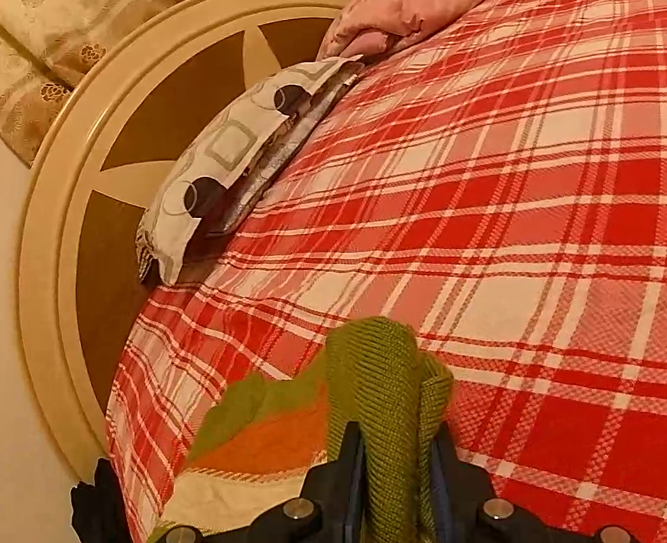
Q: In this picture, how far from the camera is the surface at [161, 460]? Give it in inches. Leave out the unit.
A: 15.1
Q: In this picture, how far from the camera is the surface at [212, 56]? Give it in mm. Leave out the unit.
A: 943
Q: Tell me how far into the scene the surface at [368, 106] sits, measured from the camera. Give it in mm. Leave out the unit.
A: 605
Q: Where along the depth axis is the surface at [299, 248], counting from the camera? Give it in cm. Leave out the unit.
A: 44.2
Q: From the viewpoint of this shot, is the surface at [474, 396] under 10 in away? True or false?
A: true
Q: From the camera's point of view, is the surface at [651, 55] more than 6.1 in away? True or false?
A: true
